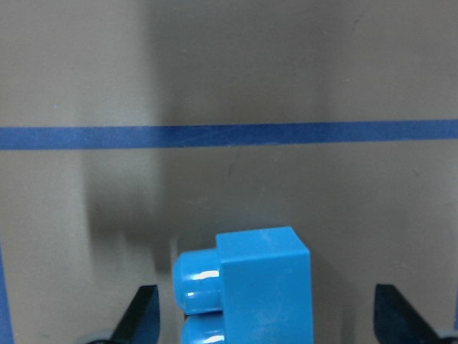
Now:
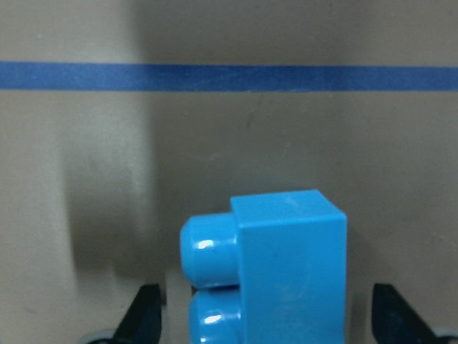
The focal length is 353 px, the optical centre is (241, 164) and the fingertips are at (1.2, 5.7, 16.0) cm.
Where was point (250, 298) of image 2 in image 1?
[231, 323]
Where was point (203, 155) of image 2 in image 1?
[192, 199]
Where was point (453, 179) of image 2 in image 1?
[409, 215]
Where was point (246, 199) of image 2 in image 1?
[229, 235]
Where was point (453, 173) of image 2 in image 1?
[408, 209]
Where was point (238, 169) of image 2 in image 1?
[222, 210]
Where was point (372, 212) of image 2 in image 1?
[338, 244]
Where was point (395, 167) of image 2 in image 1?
[357, 205]
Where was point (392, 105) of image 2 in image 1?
[352, 153]
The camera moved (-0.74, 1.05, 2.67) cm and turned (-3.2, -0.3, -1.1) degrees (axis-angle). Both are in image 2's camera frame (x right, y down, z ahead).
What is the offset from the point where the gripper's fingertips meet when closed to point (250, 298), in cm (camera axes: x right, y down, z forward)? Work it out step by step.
Match in image 1: (231, 323)
Lens distortion: small
Without the rotation = (231, 323) rotated by (3.2, 0.3, 1.1) degrees = (230, 300)
Parallax in x = 230 - 250 = -20 px
Pixels from centre = 230 - 241 = -11 px
Depth = (focal length * move right - pixels from centre * move ahead) / parallax = (353 * (-0.74) - (-11) * 2.67) / (-20) = (-261.22 - (-29.37)) / (-20) = -231.85 / (-20) = 11.6 cm
Right of the camera = (x - centre x) * depth / focal length = (250 - 241) * 11.6 / 353 = 0.3 cm
Down from the camera = (y - centre y) * depth / focal length = (298 - 164) * 11.6 / 353 = 4.4 cm
Offset = (right, down, depth) - fingertips = (0.3, 4.4, 11.6) - (1.2, 5.7, 16.0) = (-0.9, -1.3, -4.4) cm
Between the fingers? no
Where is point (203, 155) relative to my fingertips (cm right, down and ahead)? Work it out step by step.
Match in image 1: (192, 199)
Lens distortion: small
Without the rotation = (192, 199) rotated by (3.2, 0.3, 1.1) degrees = (194, 178)
Parallax in y = 178 - 155 = 23 px
Pixels from centre = 178 - 164 = 14 px
Depth = (focal length * move down - pixels from centre * move ahead) / parallax = (353 * 1.05 - 14 * 2.67) / 23 = (370.65 - 37.38) / 23 = 333.27 / 23 = 14.5 cm
Right of the camera = (x - centre x) * depth / focal length = (203 - 241) * 14.5 / 353 = -1.6 cm
Down from the camera = (y - centre y) * depth / focal length = (155 - 164) * 14.5 / 353 = -0.4 cm
Offset = (right, down, depth) - fingertips = (-1.6, -0.4, 14.5) - (1.2, 5.7, 16.0) = (-2.8, -6.1, -1.5) cm
Between the fingers? no
